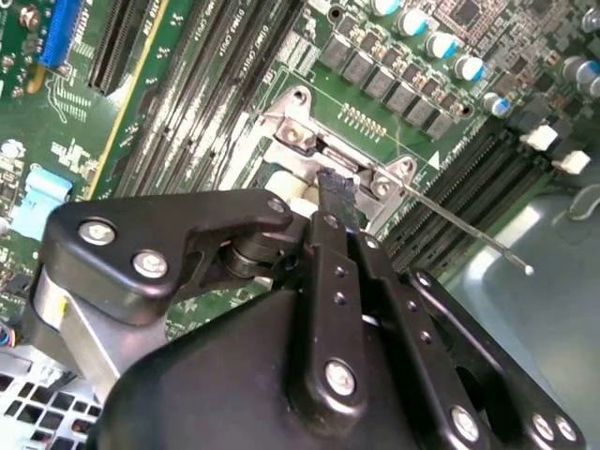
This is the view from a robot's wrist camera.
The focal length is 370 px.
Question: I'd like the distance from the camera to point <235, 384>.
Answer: 6.0 cm

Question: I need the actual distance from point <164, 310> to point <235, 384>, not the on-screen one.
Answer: 2.2 cm

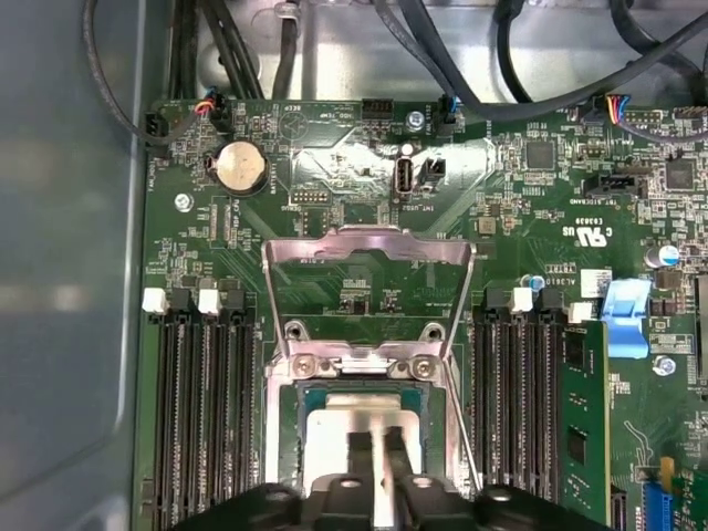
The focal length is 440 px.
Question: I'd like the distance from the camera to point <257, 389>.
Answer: 17.2 cm

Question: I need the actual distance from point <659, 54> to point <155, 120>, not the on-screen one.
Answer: 19.7 cm

